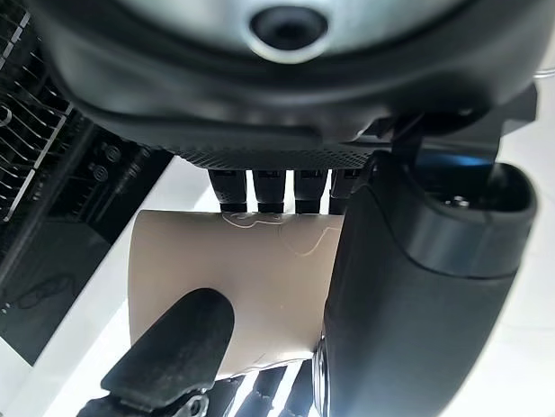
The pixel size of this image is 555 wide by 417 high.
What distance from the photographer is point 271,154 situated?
0.286 ft

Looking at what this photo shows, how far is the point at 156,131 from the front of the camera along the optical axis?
0.212 ft

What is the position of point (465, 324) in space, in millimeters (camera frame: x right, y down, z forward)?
(43, 26, 59)

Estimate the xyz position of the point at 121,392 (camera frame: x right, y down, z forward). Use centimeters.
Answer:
(-4.7, 5.6, 8.4)

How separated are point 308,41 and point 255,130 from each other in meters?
0.021

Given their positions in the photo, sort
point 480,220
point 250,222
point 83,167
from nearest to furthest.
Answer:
point 480,220 → point 250,222 → point 83,167

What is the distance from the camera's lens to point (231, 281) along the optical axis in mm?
108

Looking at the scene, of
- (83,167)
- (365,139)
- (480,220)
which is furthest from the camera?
(83,167)

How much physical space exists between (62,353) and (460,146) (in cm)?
40.0

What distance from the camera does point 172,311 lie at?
10.0 cm

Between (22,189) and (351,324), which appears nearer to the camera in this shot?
(351,324)

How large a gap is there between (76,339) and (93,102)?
0.335 m

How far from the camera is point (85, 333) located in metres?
0.296

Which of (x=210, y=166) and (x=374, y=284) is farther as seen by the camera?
(x=210, y=166)

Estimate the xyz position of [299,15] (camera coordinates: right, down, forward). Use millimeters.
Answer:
(4, -31, 46)

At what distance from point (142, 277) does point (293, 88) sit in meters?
0.094

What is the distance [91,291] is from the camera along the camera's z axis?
0.943 feet

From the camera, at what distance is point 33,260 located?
349 millimetres

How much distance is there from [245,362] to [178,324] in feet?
0.103

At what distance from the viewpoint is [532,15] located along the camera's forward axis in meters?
0.042

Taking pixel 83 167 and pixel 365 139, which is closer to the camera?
pixel 365 139

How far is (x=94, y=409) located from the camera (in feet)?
0.274

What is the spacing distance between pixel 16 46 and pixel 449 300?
0.517m
